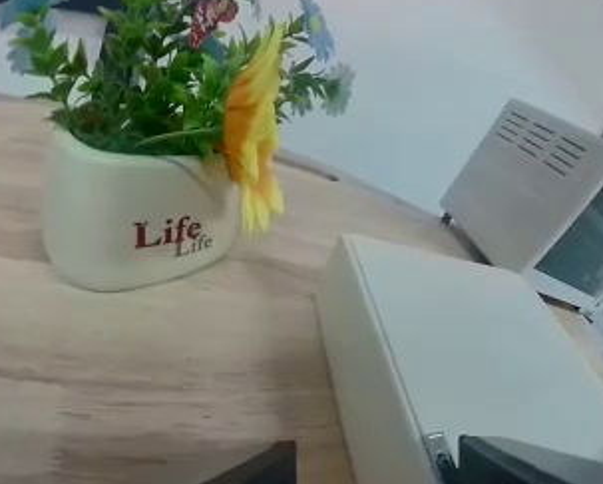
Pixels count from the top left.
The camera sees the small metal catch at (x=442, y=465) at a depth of 8.0 centimeters.
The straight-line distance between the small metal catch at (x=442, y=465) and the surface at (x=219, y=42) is 20.8 centimeters.
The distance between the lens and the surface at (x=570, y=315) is 45.5 centimeters.
